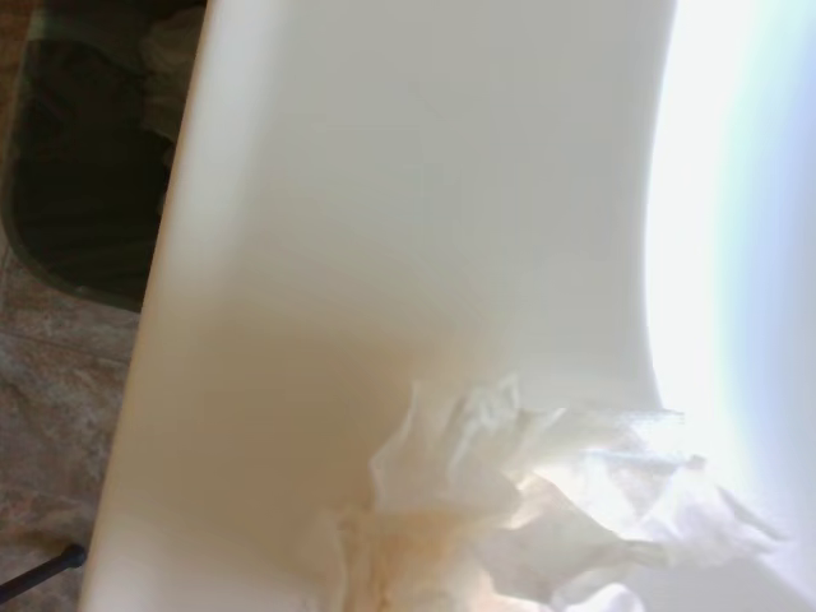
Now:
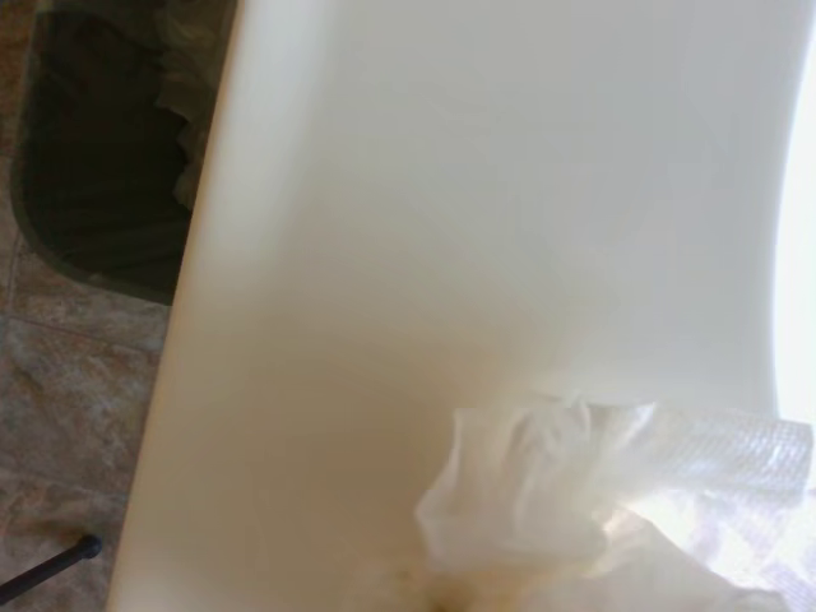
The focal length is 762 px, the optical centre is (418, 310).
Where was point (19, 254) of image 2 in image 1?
[8, 269]
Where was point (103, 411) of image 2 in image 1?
[89, 422]
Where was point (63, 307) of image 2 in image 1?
[50, 321]
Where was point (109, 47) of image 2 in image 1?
[96, 72]
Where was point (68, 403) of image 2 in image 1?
[54, 415]
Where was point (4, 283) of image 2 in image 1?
out of view
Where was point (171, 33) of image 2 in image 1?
[156, 59]
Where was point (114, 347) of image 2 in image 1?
[99, 360]
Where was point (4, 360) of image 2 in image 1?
out of view
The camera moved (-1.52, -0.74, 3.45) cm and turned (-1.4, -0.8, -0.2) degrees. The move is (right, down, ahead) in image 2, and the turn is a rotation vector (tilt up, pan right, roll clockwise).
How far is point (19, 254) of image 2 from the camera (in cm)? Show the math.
In image 1: (8, 269)
Lens distortion: small
Corrected for the turn = (8, 269) rotated by (1.4, 0.8, 0.2) degrees = (21, 249)
Parallax in y = 249 - 254 = -5 px, too small to triangulate
Estimated depth ~ 91.1 cm
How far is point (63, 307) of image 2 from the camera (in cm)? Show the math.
In image 1: (50, 321)
Lens distortion: small
Corrected for the turn = (50, 321) rotated by (1.4, 0.8, 0.2) degrees = (63, 301)
Parallax in y = 301 - 307 = -6 px, too small to triangulate
Estimated depth ~ 92.2 cm
